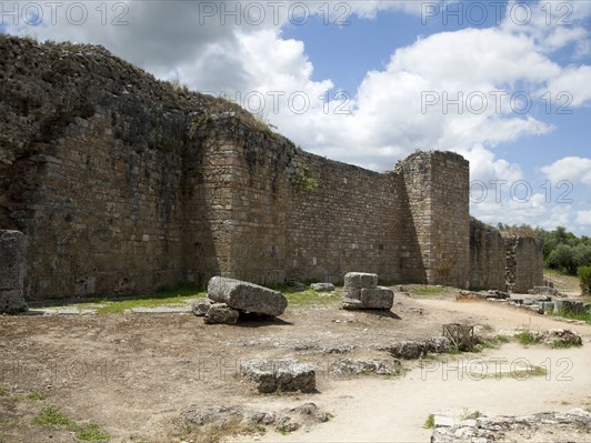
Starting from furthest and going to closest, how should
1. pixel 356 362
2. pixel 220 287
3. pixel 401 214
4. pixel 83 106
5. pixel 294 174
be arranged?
pixel 401 214 → pixel 294 174 → pixel 83 106 → pixel 220 287 → pixel 356 362

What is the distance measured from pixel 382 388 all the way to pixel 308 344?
186 centimetres

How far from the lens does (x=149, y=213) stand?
13.6m

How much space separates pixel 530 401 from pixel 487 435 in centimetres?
257

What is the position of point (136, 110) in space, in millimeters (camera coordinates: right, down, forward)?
(-3942, -2749, 13259)

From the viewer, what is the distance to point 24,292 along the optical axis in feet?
34.7

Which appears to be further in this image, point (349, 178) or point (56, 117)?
point (349, 178)

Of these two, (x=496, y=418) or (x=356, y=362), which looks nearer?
(x=496, y=418)

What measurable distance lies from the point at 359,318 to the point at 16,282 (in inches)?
271

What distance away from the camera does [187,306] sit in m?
11.2

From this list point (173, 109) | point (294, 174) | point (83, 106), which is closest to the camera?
point (83, 106)

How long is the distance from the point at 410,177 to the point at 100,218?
1409 cm

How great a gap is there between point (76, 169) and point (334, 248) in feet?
33.1

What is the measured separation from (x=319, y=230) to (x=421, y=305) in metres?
5.10

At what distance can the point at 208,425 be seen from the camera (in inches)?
215

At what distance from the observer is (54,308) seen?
994cm

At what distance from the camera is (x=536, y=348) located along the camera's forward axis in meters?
11.2

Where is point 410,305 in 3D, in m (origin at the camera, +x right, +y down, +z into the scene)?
(3.20, 2.35, 14.71)

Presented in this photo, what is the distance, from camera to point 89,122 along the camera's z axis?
39.5 ft

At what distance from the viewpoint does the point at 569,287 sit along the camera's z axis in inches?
1526

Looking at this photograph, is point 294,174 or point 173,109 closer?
point 173,109

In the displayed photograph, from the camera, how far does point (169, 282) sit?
46.1ft

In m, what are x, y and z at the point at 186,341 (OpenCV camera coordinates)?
(-1.76, 1.93, 8.60)
